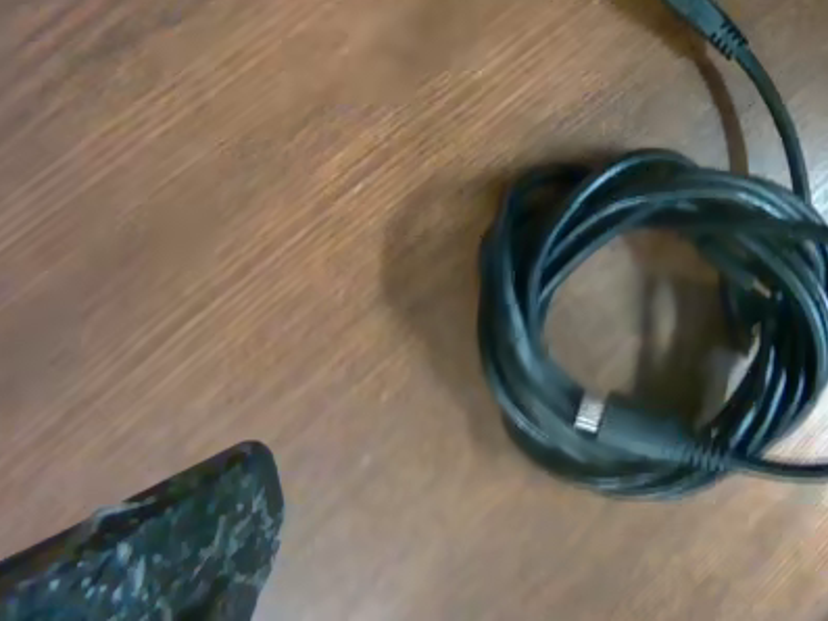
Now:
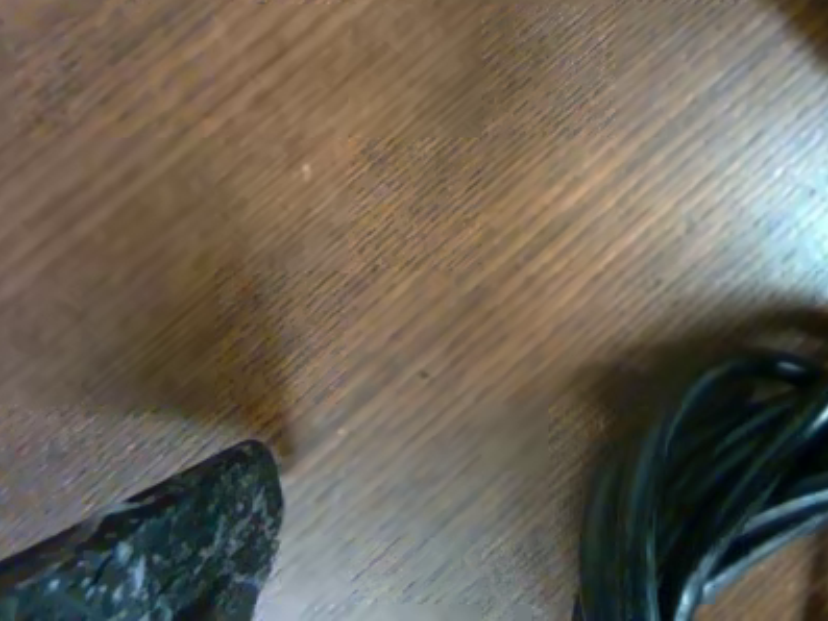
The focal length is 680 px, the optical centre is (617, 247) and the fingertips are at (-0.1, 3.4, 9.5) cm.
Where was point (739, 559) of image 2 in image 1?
[566, 263]
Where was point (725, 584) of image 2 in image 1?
[563, 287]
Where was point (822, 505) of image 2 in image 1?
[610, 219]
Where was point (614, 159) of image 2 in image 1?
[501, 55]
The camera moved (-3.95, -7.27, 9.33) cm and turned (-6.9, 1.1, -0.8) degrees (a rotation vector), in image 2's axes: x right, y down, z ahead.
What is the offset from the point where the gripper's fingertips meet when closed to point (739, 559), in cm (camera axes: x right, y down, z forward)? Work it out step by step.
Match in image 1: (566, 263)
Lens distortion: small
Without the rotation = (566, 263) rotated by (6.9, -1.1, 0.8) degrees = (553, 180)
Shift in y = 180 − 559 = -379 px
Pixels from centre = 180 − 247 = -67 px
Depth = (focal length × move down − pixels from centre × move ahead) / shift = (680 × (-7.27) − (-67) × 9.33) / (-379) = (-4943.6 − (-625.11)) / (-379) = -4318.49 / (-379) = 11.4 cm
Right of the camera = (x − centre x) × depth / focal length = (739 − 617) × 11.4 / 680 = 2.0 cm
Down from the camera = (y − centre y) × depth / focal length = (559 − 247) × 11.4 / 680 = 5.2 cm
Offset = (right, down, depth) − fingertips = (2.0, 5.2, 11.4) − (-0.1, 3.4, 9.5) = (2.1, 1.8, 1.9) cm
Would the fingertips close on that exact spot? no
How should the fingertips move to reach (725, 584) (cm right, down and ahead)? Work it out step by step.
Match in image 1: (563, 287)
Lens distortion: small
Without the rotation = (563, 287) rotated by (6.9, -1.1, 0.8) degrees = (550, 204)
Shift in y = 204 − 584 = -380 px
Pixels from centre = 204 − 247 = -43 px
Depth = (focal length × move down − pixels from centre × move ahead) / shift = (680 × (-7.27) − (-43) × 9.33) / (-380) = (-4943.6 − (-401.19)) / (-380) = -4542.41 / (-380) = 12.0 cm
Right of the camera = (x − centre x) × depth / focal length = (725 − 617) × 12.0 / 680 = 1.9 cm
Down from the camera = (y − centre y) × depth / focal length = (584 − 247) × 12.0 / 680 = 5.9 cm
Offset = (right, down, depth) − fingertips = (1.9, 5.9, 12.0) − (-0.1, 3.4, 9.5) = (2.0, 2.5, 2.5) cm
Would the fingertips close on that exact spot? no
